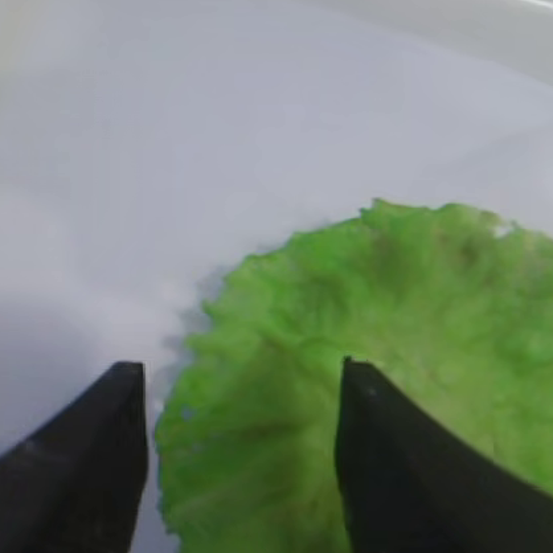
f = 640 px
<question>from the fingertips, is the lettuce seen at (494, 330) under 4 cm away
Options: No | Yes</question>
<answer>No</answer>
